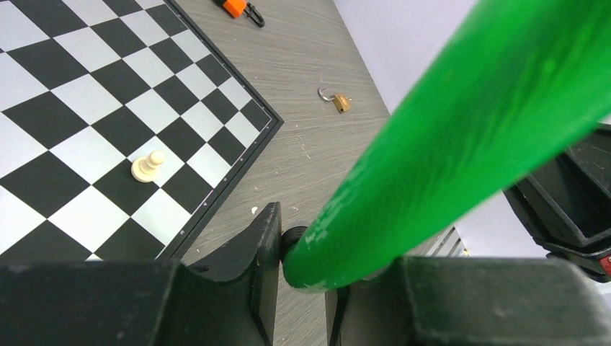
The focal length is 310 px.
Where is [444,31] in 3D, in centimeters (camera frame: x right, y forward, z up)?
(31.1, 69.2, 31.9)

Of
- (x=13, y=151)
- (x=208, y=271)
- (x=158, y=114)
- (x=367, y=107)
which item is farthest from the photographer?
(x=367, y=107)

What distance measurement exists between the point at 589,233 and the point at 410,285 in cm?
15.6

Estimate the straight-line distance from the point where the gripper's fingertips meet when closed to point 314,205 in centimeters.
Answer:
28.1

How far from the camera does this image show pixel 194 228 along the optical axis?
26.9cm

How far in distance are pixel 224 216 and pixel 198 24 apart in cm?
26.3

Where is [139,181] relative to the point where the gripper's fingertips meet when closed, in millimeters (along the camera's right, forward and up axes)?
(-131, 101, 12)

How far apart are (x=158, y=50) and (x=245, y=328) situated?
0.33 m

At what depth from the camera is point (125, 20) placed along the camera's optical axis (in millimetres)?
305

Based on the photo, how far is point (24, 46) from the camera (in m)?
0.23

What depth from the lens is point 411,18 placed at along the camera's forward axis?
28.64 inches

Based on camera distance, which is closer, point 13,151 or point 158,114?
point 13,151

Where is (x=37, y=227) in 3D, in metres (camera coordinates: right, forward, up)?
(-0.171, 0.196, -0.034)

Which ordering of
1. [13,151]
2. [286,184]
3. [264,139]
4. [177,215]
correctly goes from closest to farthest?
[13,151], [177,215], [264,139], [286,184]

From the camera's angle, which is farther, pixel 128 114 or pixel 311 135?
pixel 311 135

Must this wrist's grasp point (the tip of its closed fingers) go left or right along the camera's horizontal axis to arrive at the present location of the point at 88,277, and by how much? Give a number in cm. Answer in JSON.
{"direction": "left", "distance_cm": 2.0}

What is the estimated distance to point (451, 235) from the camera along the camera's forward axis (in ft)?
2.39

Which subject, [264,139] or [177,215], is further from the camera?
[264,139]

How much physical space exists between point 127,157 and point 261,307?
215mm

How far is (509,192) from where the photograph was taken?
17.7cm

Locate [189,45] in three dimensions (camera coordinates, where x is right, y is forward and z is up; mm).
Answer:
(-132, 352, 145)

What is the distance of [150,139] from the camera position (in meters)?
0.27

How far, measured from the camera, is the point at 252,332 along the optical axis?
0.254ft

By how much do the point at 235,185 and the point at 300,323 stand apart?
0.16 meters

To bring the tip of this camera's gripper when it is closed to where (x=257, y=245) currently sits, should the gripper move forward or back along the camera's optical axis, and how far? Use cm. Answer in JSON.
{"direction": "back", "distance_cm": 5.8}

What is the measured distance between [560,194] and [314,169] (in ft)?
1.09

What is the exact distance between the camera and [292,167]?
1.397 feet
